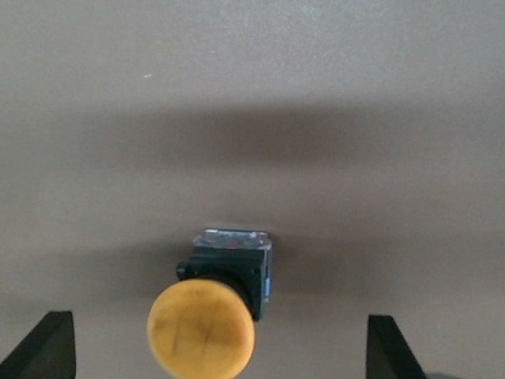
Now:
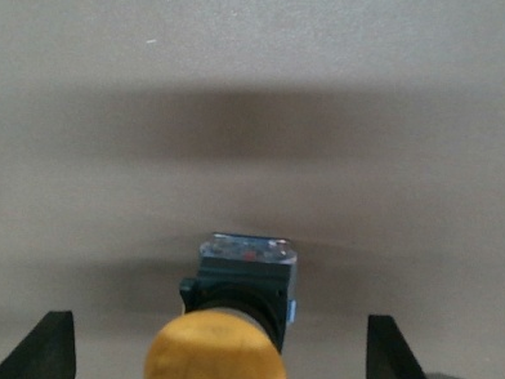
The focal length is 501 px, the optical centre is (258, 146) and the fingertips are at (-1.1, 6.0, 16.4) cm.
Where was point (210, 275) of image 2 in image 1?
[200, 259]
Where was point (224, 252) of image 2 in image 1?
[213, 242]
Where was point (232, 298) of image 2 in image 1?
[216, 274]
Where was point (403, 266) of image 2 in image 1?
[362, 250]
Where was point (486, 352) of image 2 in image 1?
[436, 319]
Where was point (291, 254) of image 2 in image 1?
[267, 242]
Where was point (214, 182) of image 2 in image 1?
[206, 187]
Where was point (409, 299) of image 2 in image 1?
[368, 278]
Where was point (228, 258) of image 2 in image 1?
[215, 247]
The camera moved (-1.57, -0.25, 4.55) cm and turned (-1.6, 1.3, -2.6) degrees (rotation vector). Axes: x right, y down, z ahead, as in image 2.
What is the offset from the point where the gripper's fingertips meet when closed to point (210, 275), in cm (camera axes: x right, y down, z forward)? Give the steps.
Same point in image 1: (200, 259)
Lens distortion: small
With the camera's turn undone = (200, 259) rotated by (1.6, -1.3, 2.6) degrees = (184, 242)
Disparity in y = 242 - 275 = -33 px
Pixels from centre = 242 - 146 = 96 px
Depth = (focal length × move down - pixels from centre × move ahead) / disparity = (501 × (-0.25) - 96 × 4.55) / (-33) = (-125.25 - 436.8) / (-33) = -562.05 / (-33) = 17.0 cm
Right of the camera = (x - centre x) × depth / focal length = (210 - 258) × 17.0 / 501 = -1.6 cm
Down from the camera = (y - centre y) × depth / focal length = (275 - 146) × 17.0 / 501 = 4.4 cm
From the fingertips = (right, down, depth) - fingertips = (-1.6, 4.4, 17.0) - (-1.1, 6.0, 16.4) = (-0.5, -1.6, 0.6) cm
Between the fingers? maybe
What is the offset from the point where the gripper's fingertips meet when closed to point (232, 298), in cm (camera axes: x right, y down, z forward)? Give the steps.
Same point in image 1: (216, 274)
Lens distortion: small
With the camera's turn undone = (216, 274) rotated by (1.6, -1.3, 2.6) degrees = (199, 257)
Disparity in y = 257 - 298 = -41 px
Pixels from centre = 257 - 146 = 111 px
Depth = (focal length × move down - pixels from centre × move ahead) / disparity = (501 × (-0.25) - 111 × 4.55) / (-41) = (-125.25 - 505.05) / (-41) = -630.3 / (-41) = 15.4 cm
Right of the camera = (x - centre x) × depth / focal length = (232 - 258) × 15.4 / 501 = -0.8 cm
Down from the camera = (y - centre y) × depth / focal length = (298 - 146) × 15.4 / 501 = 4.7 cm
From the fingertips = (right, down, depth) - fingertips = (-0.8, 4.7, 15.4) - (-1.1, 6.0, 16.4) = (0.3, -1.3, -1.0) cm
Between the fingers? maybe
